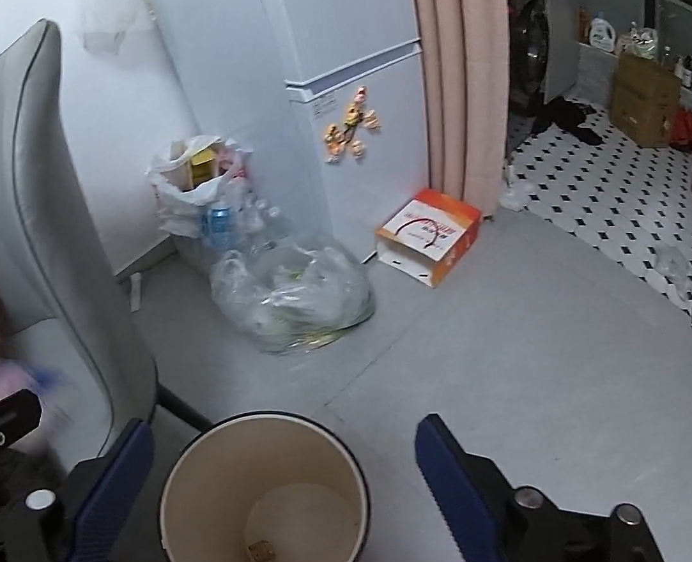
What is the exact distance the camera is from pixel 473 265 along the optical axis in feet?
3.67

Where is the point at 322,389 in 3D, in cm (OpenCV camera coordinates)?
(-5.1, 25.4, 89.9)

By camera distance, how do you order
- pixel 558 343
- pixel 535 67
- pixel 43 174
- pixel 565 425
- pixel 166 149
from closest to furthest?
pixel 43 174 < pixel 565 425 < pixel 558 343 < pixel 166 149 < pixel 535 67

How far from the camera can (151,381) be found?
0.50 meters

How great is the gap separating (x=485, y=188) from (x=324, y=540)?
1010 millimetres

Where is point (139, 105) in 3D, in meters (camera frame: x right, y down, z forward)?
(-0.582, -0.538, 0.959)

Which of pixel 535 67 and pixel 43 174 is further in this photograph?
pixel 535 67

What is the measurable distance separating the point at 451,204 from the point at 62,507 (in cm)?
120.0

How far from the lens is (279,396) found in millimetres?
897

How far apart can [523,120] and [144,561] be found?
205.7 cm

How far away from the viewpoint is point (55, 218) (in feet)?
0.95

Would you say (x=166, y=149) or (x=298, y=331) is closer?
(x=298, y=331)

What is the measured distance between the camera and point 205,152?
39.75 inches

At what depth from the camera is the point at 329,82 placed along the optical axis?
747 mm

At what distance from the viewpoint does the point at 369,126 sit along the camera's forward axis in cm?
89.5

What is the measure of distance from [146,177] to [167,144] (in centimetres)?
12.7

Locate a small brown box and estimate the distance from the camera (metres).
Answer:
(262, 551), 0.499 metres

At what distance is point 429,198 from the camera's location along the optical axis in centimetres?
117.9
